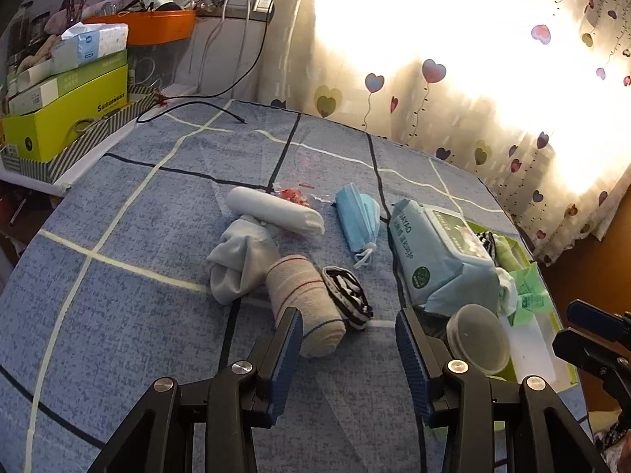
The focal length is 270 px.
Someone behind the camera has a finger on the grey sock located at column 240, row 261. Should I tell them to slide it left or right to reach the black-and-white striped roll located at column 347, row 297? right
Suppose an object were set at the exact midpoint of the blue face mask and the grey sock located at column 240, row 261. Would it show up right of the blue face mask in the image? no
